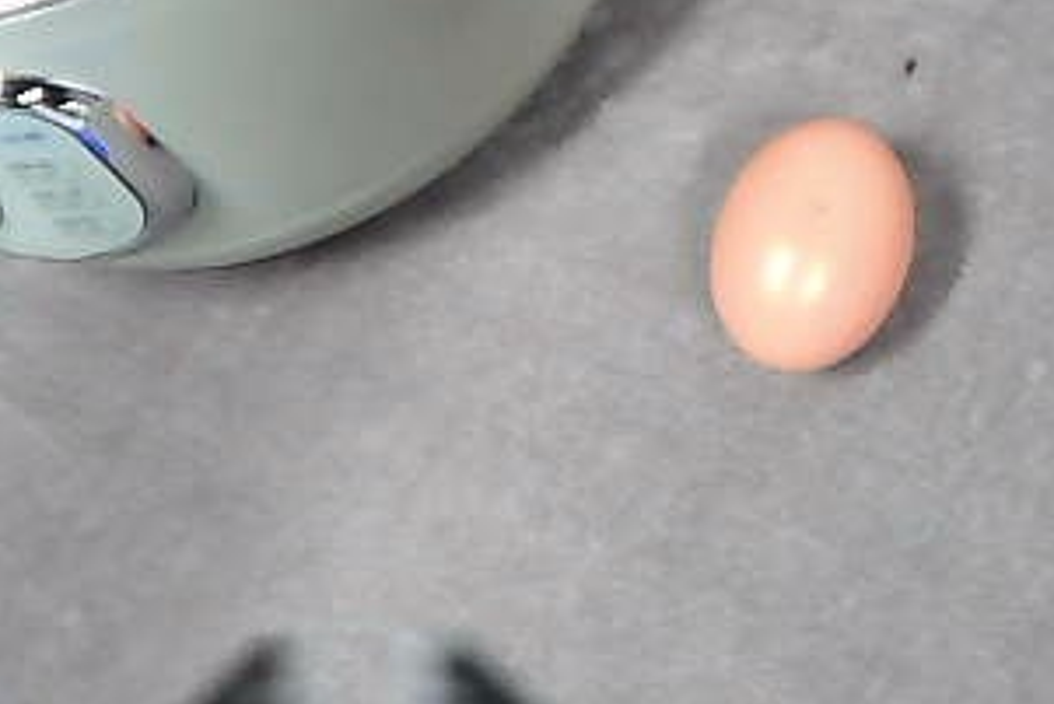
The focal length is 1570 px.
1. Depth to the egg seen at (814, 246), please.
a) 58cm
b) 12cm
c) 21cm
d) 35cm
d) 35cm
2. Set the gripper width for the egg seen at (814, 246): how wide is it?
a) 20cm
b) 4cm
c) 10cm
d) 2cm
b) 4cm
